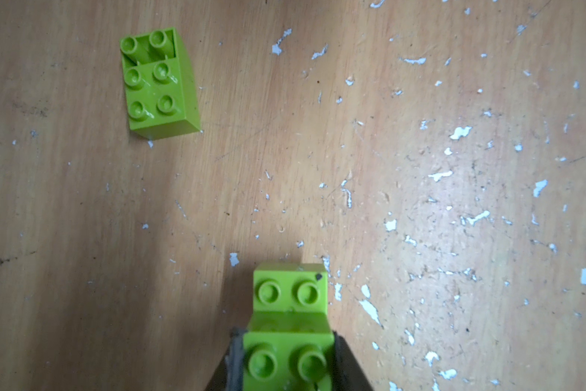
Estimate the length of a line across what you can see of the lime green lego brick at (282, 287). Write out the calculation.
Real size ≈ 2.8 cm
Endpoints: (253, 287), (326, 289)
Size in pixels = √((326 − 253)² + (289 − 287)²) = 73 px
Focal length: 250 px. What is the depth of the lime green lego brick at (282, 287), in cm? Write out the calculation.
Depth = focal length × real size / size in pixels = 250 × 2.8 / 73 = 9.6 cm
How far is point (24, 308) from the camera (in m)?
0.15
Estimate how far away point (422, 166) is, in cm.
14.0
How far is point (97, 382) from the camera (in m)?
0.15
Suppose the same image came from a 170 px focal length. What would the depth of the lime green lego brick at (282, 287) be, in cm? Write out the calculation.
Depth = focal length × real size / size in pixels = 170 × 2.8 / 73 = 6.5 cm
